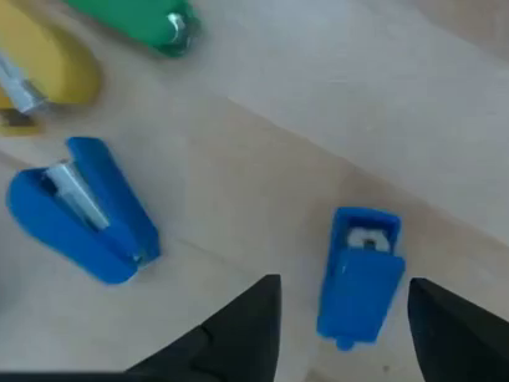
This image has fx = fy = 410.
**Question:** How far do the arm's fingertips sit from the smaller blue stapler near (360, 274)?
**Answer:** 1.2 cm

